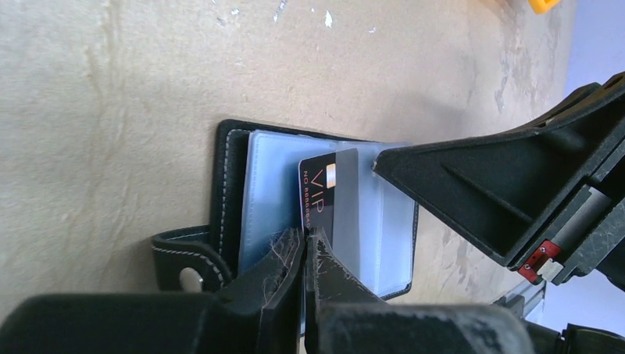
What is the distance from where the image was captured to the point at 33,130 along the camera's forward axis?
0.094 meters

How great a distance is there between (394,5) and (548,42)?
407 millimetres

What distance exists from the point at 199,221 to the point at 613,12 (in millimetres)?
778

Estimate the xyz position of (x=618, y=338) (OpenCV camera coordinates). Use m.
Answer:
(0.324, 0.171, 0.340)

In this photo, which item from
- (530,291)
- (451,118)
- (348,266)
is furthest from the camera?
(530,291)

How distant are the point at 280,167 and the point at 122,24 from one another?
0.238 feet

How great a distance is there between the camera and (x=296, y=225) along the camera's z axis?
0.497 ft

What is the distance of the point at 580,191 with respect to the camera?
136 mm

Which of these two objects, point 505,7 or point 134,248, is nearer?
point 134,248

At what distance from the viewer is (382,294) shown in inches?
8.18

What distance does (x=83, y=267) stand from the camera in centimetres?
10.5

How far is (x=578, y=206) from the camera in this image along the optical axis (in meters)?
0.138

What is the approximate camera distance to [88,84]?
0.101 m

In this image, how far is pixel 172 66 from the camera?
117 millimetres

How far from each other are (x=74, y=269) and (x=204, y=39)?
8.7 cm

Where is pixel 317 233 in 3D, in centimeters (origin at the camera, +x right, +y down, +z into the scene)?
(0.2, 2.2, 13.2)

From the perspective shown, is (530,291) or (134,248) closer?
(134,248)

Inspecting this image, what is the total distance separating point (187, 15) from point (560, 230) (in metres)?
0.173

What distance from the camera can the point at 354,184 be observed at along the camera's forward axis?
176mm

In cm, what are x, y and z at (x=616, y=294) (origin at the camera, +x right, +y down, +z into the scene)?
(52.4, 20.2, 55.5)

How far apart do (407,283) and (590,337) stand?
0.284m

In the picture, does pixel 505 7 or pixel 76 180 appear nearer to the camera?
pixel 76 180

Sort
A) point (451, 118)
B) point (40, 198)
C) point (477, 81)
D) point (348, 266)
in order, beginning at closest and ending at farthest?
point (40, 198) < point (348, 266) < point (451, 118) < point (477, 81)
